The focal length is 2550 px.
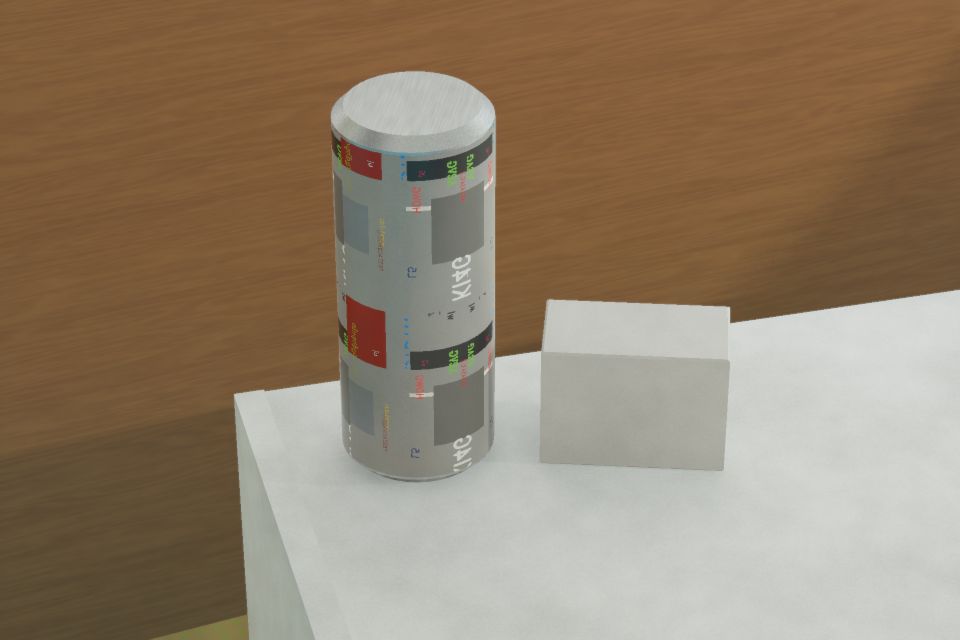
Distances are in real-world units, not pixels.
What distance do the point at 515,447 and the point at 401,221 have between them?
0.114m

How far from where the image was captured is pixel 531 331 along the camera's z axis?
73.27 inches

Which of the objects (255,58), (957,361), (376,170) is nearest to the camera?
(376,170)

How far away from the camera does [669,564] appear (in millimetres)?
833

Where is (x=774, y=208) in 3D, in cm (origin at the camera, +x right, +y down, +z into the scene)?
(21.9, -8.3, 189.4)

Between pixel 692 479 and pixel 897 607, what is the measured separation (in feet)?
0.304

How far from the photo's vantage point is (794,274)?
76.15 inches

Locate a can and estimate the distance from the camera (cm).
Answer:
[415, 273], 82.3 cm

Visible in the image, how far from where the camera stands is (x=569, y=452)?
878 mm

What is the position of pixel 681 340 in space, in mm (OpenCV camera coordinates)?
(68, 7, 863)

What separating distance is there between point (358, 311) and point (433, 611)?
0.103m

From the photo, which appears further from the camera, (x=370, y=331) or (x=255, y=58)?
(x=255, y=58)

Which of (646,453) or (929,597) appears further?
(646,453)

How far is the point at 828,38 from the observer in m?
1.835

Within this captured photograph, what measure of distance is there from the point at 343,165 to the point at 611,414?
5.17 inches

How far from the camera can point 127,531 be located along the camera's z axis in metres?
1.807

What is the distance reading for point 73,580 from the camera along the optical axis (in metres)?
1.809

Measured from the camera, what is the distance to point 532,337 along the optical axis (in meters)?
1.864
